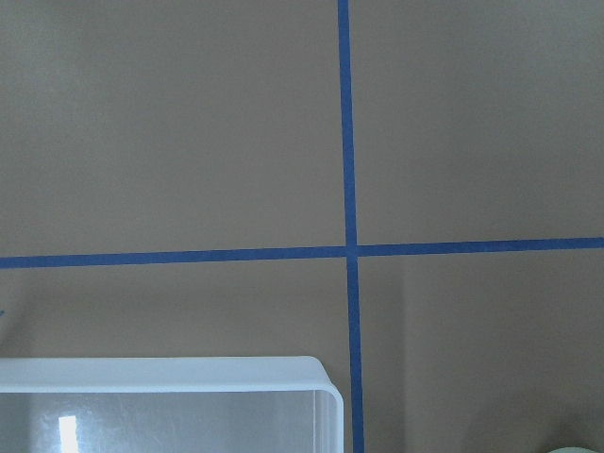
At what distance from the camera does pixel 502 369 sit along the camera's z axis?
1.299 ft

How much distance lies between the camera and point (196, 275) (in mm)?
397

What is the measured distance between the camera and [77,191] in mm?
398

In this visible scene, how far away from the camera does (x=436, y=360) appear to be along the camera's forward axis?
15.59 inches

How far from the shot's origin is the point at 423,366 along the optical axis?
1.299ft

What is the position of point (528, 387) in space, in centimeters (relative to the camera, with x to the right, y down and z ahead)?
(20.5, 14.3, 39.6)

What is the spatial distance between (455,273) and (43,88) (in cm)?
41.0

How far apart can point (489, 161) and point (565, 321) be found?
160mm

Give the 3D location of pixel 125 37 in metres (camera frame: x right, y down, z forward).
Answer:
(-0.161, -0.175, 0.399)

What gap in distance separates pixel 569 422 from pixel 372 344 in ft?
0.631

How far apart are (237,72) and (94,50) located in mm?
132

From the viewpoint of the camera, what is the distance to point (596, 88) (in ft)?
1.311

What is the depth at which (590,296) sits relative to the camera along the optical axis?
1.303ft

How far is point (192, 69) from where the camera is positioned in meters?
0.399

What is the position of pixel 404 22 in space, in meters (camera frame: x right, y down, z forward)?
(0.093, -0.189, 0.400)

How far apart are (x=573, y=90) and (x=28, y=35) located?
501 millimetres

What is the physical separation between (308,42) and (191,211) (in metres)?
0.187

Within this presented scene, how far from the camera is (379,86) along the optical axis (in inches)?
15.72
